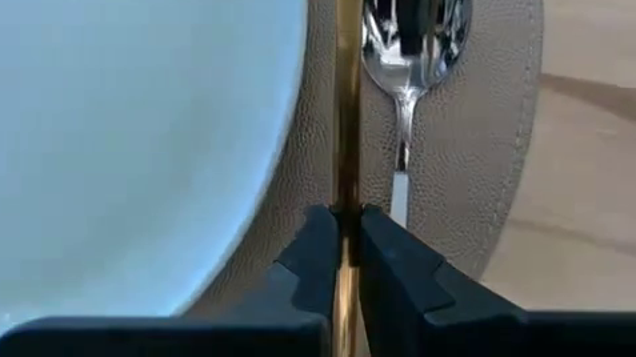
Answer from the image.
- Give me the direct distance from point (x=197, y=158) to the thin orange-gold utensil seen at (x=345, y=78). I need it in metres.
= 0.056
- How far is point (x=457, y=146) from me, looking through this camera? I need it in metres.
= 0.138
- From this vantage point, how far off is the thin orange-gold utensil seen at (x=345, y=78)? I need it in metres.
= 0.138
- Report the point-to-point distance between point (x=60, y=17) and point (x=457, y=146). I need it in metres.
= 0.144
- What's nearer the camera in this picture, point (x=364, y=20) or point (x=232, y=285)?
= point (x=364, y=20)
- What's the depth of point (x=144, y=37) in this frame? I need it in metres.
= 0.146
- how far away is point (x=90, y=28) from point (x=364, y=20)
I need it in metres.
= 0.096
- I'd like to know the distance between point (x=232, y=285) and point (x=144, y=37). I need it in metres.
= 0.090
